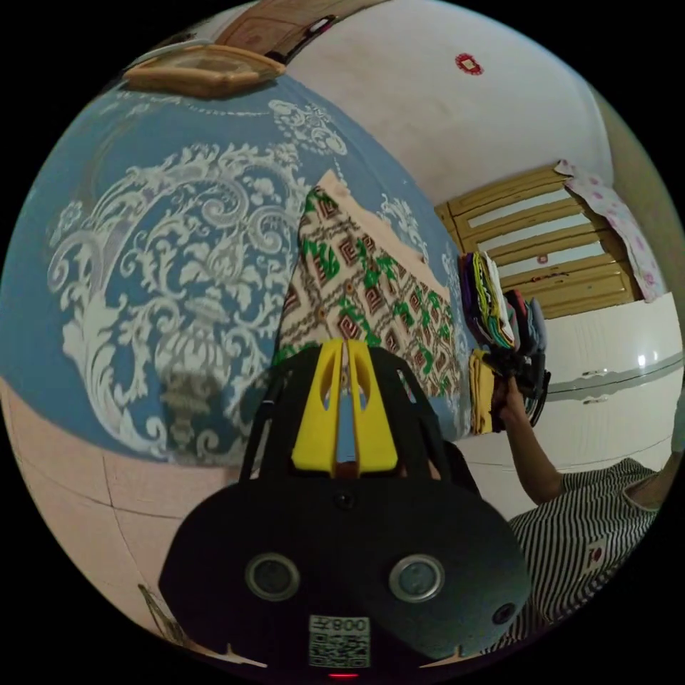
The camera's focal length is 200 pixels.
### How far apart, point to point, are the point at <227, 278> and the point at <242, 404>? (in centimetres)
19.0 centimetres.

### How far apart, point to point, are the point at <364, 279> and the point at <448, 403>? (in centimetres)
62.2 centimetres.

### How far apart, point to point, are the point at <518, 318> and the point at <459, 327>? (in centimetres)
107.8 centimetres.

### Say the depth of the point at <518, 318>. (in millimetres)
1447 millimetres.

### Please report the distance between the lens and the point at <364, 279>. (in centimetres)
47.7 centimetres.

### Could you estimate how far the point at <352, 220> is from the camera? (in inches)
18.6 inches.

